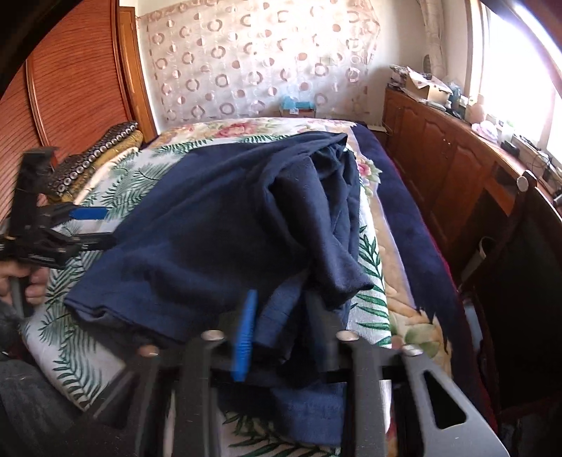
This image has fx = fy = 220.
Prompt: At which pixel can you see the circle-patterned curtain, and how far away, in cm? Not visible? Then just say 'n/a'.
Response: x=253, y=70, 154.6cm

